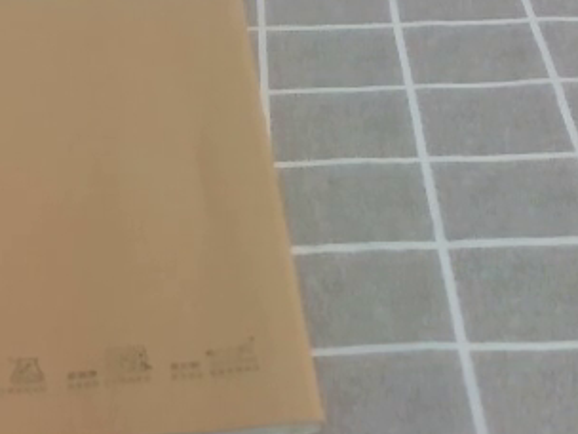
**Relative to the camera, is the point at 558,261 nearer than the point at 322,29?**
yes

**I want to know how far the brown notebook located at 37,214 is from the camera. Answer in metres.**
0.342 m

**For this image, is the point at 23,221 less than 0.8 m away from the camera?**
yes

